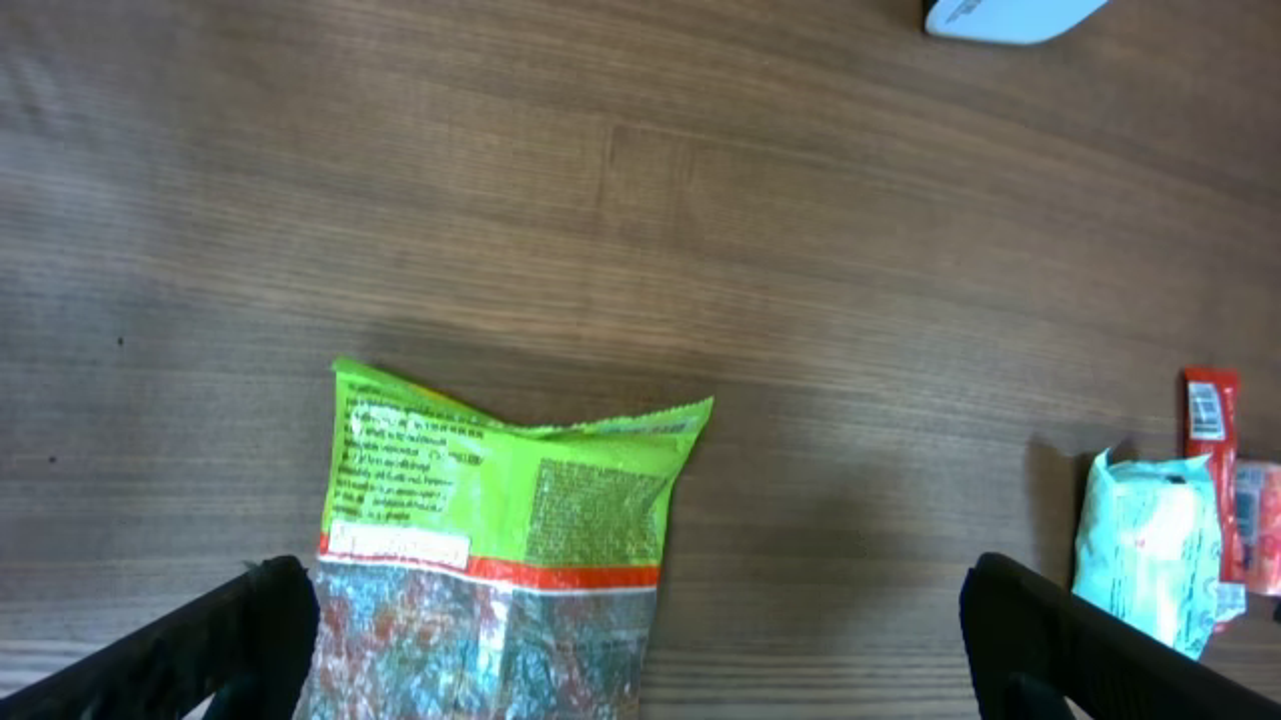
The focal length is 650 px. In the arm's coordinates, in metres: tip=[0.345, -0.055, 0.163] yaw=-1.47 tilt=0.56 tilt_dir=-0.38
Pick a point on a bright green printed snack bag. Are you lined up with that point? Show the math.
Bright green printed snack bag: pixel (495, 521)
Going straight down, the gripper lands at: (524, 467)
Gap right in the picture ≈ -0.010 m
Gap up in the picture ≈ -0.020 m
Picture right, in the arm's axes = (cos(yaw), sin(yaw)) = (cos(-1.47), sin(-1.47)) = (0.101, -0.995)
Picture up, in the arm's axes = (-sin(yaw), cos(yaw)) = (0.995, 0.101)
Move = gap right · picture right + gap up · picture up = -0.010 · (0.101, -0.995) + (-0.020) · (0.995, 0.101) = (-0.021, 0.008) m
Target = tip + move = (0.345, -0.055) + (-0.021, 0.008) = (0.324, -0.047) m
Distance to move = √((-0.021)² + 0.008²) = 0.022 m
Lined up (within 0.02 m)? 0.022 ≥ 0.02, so no
